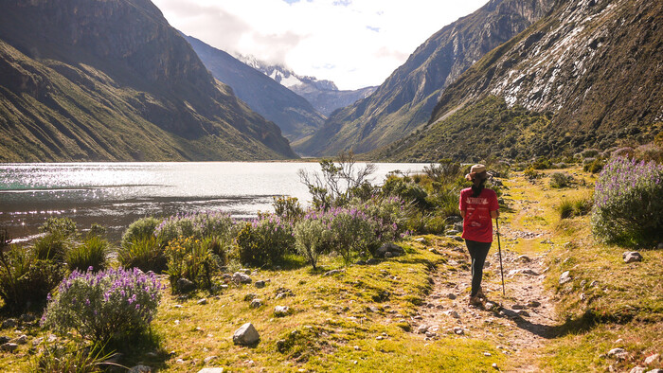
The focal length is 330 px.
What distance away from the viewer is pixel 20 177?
74562mm

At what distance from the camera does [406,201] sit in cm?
1970

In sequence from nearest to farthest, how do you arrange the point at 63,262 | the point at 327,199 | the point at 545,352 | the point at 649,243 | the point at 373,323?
the point at 545,352, the point at 373,323, the point at 649,243, the point at 63,262, the point at 327,199

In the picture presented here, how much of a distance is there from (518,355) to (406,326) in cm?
177

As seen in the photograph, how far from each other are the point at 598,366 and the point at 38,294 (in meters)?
10.7

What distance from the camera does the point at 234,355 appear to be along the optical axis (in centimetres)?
500

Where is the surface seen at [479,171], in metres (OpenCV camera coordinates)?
(3.35, -0.33, 7.39)

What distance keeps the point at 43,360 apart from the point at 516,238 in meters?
15.0

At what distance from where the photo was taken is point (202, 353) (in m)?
5.18

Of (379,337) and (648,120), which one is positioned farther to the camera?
(648,120)

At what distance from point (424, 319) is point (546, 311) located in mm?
2447

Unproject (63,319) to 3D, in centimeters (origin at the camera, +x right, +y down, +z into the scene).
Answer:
(-415, 207, 508)

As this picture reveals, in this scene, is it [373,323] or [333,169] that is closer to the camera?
[373,323]

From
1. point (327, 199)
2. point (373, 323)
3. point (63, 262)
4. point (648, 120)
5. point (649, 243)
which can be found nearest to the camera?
point (373, 323)

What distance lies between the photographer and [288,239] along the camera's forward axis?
12.3 m

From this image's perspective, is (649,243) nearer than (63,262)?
Yes

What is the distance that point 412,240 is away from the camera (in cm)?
1378

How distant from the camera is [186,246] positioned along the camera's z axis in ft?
34.6

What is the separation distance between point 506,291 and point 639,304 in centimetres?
314

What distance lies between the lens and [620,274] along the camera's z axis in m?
5.98

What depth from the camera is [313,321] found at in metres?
5.73

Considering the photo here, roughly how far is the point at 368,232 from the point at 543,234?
316 inches

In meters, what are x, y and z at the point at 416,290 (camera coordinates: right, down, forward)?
(2.06, 2.52, 7.95)
